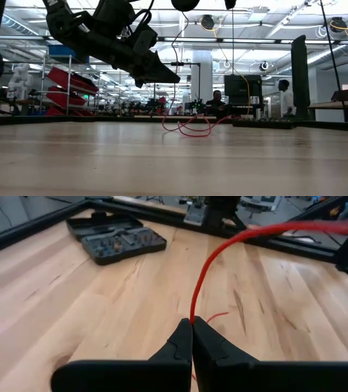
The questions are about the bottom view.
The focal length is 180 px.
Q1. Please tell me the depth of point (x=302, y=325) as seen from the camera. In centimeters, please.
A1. 28.2

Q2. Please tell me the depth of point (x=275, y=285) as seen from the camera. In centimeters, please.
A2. 35.8

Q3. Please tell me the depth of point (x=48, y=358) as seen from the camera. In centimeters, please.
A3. 18.6

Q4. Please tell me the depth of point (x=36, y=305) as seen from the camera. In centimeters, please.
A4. 23.4

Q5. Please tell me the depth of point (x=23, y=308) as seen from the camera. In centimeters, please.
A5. 22.8

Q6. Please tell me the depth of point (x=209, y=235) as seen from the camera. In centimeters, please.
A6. 49.8

